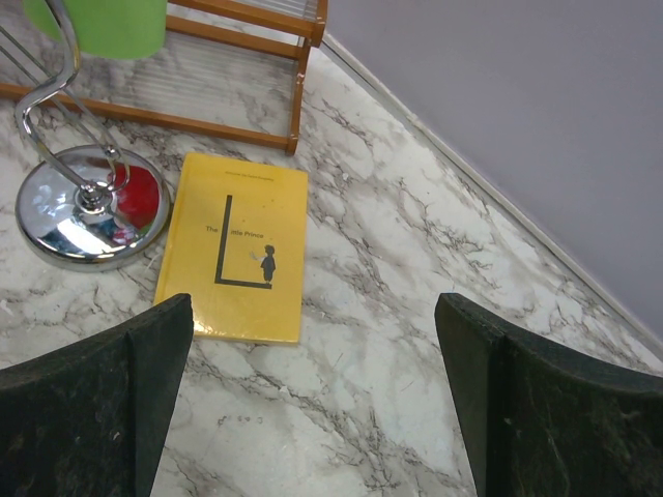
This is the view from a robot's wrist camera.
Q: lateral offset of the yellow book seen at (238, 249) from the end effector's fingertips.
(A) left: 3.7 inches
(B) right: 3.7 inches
A
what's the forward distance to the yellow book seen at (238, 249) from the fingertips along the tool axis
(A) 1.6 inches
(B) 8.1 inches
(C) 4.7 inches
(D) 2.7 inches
B
